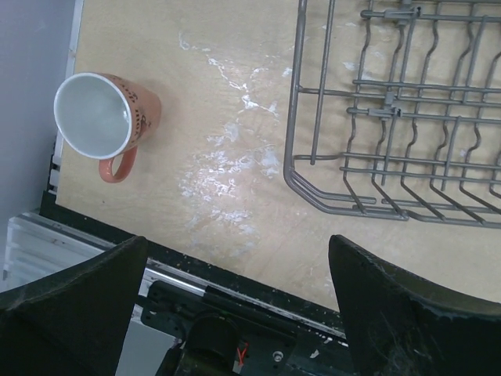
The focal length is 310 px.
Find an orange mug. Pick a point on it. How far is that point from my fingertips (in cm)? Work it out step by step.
Where the fingertips would meet: at (237, 242), depth ≈ 14.8 cm
Orange mug: at (105, 113), depth ≈ 31.4 cm
Ahead = object depth - fingertip depth = 31.4 - 14.8 = 16.6 cm
Right of the fingertips ≈ -14.7 cm
Down from the fingertips ≈ -10.5 cm
Straight-line distance = √(ahead² + right² + down²) = √(16.6² + (-14.7)² + (-10.5)²) = 24.5 cm
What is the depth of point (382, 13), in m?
0.267
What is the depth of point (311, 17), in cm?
28.1
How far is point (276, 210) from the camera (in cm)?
34.5
